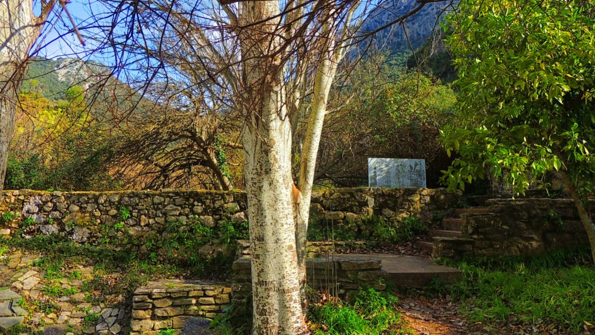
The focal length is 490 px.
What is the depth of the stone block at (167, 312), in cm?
629.7
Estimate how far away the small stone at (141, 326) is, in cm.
612.1
